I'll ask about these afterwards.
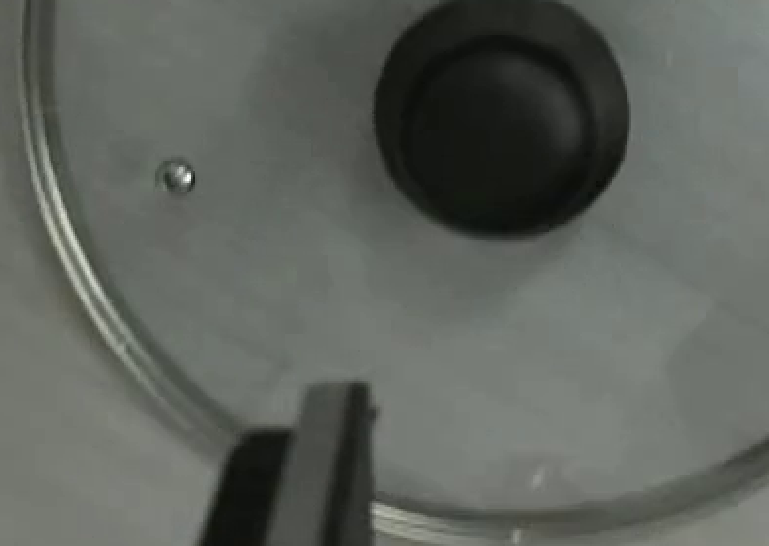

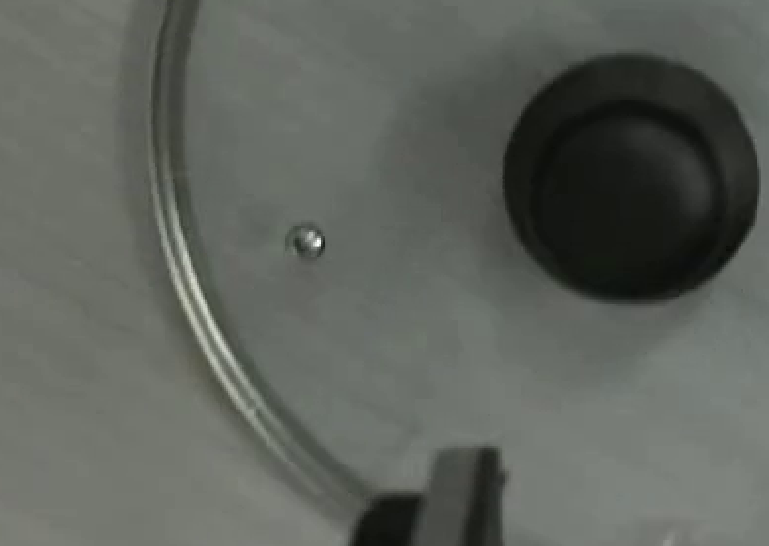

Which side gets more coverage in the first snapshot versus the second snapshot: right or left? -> right
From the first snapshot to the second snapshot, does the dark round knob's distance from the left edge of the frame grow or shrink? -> grow
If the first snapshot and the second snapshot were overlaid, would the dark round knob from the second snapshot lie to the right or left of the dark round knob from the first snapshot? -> right
